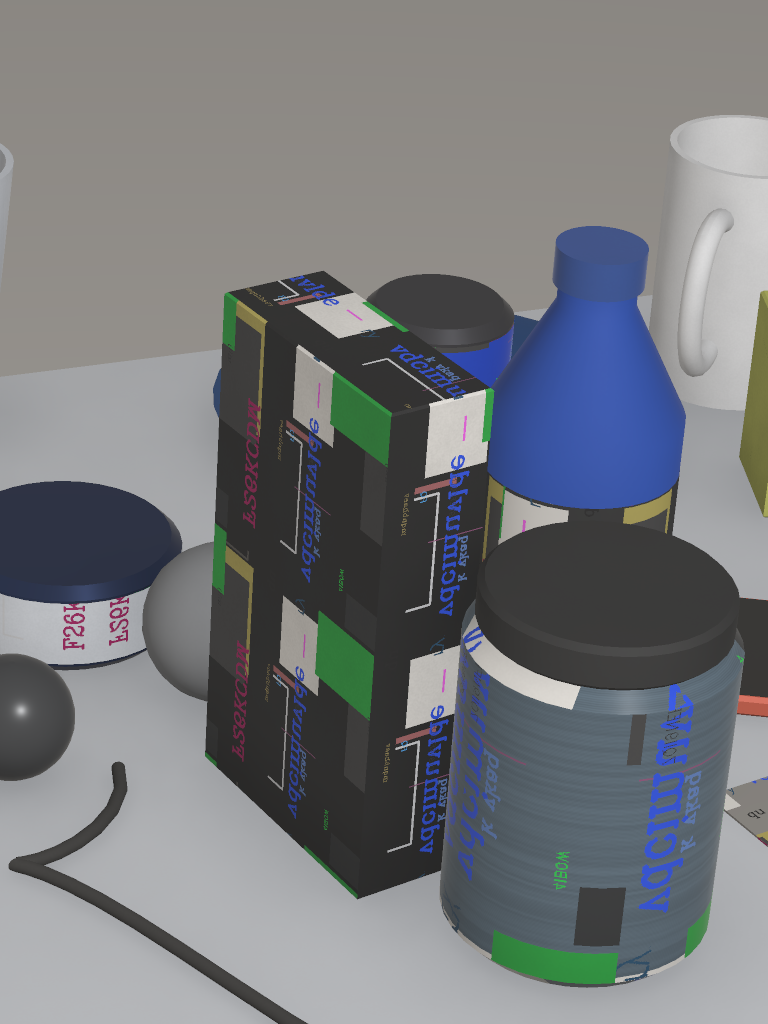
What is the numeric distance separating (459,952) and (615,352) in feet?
0.648

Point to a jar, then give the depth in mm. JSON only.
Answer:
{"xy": [591, 752], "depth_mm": 977}

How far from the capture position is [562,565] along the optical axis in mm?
1006

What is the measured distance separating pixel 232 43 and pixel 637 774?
2.883m

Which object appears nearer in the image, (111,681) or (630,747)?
(630,747)

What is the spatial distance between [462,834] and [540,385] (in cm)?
14.7

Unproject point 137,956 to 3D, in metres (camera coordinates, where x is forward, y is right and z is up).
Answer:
(1.026, -0.077, -0.139)

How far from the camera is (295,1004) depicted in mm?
1010

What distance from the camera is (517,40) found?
12.635ft

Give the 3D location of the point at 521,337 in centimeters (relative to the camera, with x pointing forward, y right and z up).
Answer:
(140.3, 5.9, 7.5)

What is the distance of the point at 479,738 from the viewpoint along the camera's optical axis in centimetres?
99.9

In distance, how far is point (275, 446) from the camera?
3.398 feet

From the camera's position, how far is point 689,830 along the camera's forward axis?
1.004 m

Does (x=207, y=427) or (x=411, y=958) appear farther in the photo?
(x=207, y=427)

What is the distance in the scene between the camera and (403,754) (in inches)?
40.98

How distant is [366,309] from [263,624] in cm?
11.1

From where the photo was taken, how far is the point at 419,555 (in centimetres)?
100.6

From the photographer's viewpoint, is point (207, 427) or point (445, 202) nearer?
point (207, 427)
